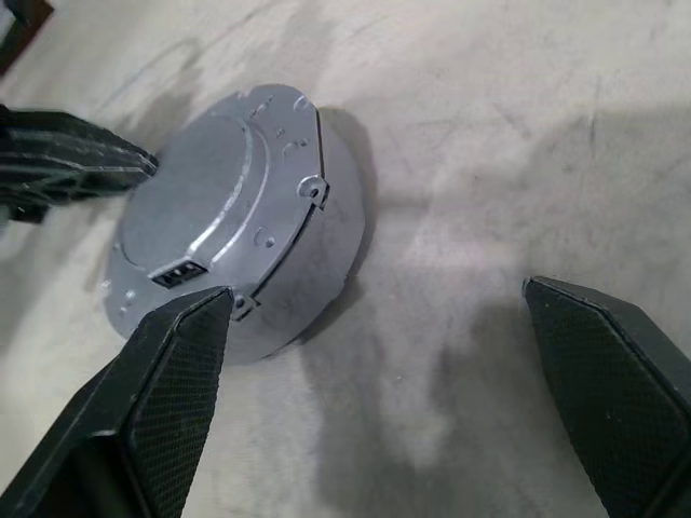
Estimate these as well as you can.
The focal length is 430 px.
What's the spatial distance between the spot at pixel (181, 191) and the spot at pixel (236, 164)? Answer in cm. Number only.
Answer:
2.7
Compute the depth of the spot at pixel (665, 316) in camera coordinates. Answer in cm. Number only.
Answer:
9.2
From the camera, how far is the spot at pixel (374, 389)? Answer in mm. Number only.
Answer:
119
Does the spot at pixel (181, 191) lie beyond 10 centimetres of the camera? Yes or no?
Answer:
yes
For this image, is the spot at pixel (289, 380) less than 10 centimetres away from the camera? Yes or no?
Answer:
no
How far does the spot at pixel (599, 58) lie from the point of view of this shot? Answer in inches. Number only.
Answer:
4.9
